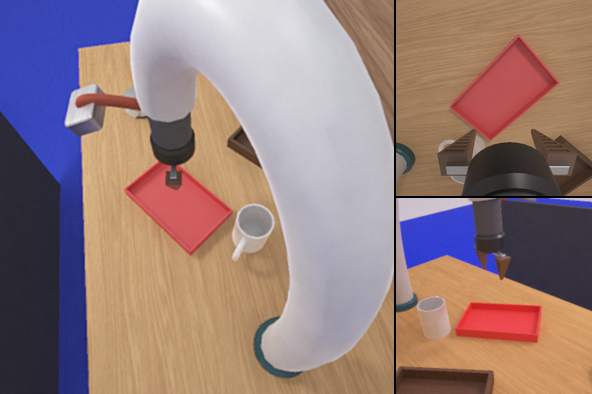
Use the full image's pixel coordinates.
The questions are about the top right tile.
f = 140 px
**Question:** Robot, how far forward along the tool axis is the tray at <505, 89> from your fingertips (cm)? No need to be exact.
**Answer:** 13 cm ahead.

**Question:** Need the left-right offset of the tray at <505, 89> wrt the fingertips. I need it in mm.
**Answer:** Something like 10 mm to the right.

